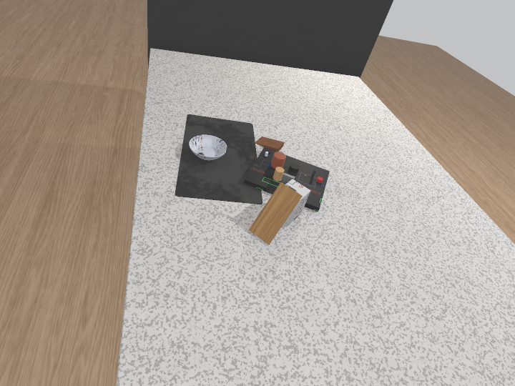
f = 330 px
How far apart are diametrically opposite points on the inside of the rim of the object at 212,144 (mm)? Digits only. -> 100
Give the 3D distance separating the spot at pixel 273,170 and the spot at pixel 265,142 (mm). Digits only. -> 146
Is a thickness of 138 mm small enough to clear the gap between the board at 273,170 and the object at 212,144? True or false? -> false
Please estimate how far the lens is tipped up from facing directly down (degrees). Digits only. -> 49
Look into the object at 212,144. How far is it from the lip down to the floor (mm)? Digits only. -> 24
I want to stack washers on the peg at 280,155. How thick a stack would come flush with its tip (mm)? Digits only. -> 36
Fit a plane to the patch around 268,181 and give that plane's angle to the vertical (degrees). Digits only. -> 90
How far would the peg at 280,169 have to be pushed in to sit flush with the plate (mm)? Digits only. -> 31
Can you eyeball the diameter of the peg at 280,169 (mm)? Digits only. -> 24
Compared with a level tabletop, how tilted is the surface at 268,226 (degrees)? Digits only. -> 46
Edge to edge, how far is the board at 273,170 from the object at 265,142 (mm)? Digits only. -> 12
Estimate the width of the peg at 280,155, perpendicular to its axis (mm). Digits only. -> 35
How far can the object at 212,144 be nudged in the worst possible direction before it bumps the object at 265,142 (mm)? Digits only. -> 118
